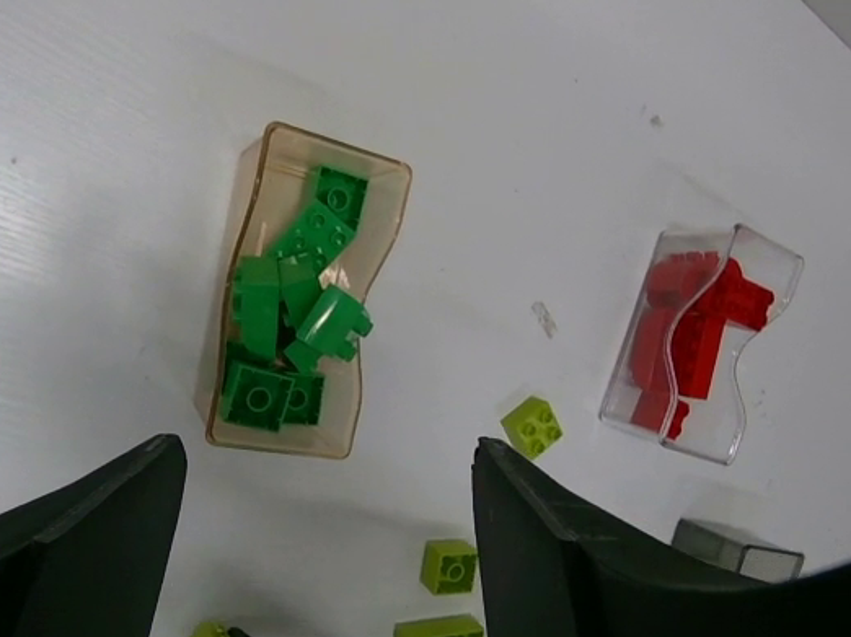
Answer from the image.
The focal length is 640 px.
How far should the hand move laterally to line up with the small lime brick @ (530, 424)? -> 13.8 cm right
How far away along the pointing direction is the small lime brick @ (530, 424) from the gripper fingertips? -> 18.1 cm
